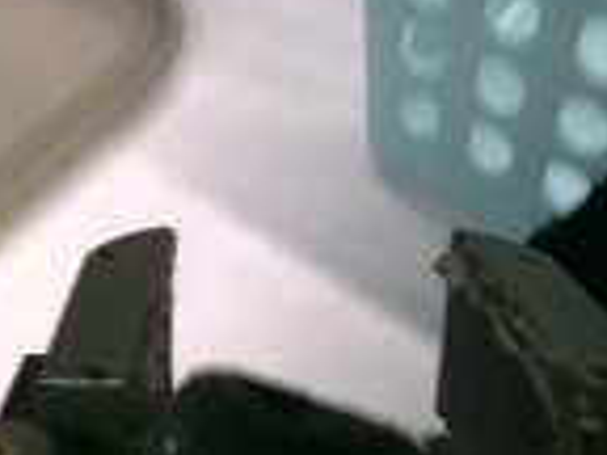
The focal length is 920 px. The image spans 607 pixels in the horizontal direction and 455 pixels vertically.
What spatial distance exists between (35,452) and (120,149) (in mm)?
135

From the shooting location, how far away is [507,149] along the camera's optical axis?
0.527 ft

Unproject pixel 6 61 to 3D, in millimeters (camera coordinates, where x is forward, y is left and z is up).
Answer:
(214, 71, 40)

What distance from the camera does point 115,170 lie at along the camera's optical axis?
19.2 cm

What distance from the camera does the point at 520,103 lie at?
0.151 metres

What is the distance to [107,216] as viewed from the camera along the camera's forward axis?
0.184 meters

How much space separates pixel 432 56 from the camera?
0.515 ft

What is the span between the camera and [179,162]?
0.193 m

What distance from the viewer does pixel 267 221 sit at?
183 mm

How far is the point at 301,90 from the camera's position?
20.6 centimetres

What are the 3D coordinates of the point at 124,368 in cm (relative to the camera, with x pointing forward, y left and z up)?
(7.3, 1.5, -1.1)

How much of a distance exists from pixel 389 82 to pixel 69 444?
11.3cm

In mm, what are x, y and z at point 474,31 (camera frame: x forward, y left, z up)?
(147, -26, 31)

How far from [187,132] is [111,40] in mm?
37

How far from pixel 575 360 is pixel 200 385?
9.1 centimetres

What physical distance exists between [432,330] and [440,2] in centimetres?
5.7

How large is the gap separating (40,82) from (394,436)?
0.390 feet

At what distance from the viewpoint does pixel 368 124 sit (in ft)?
0.603
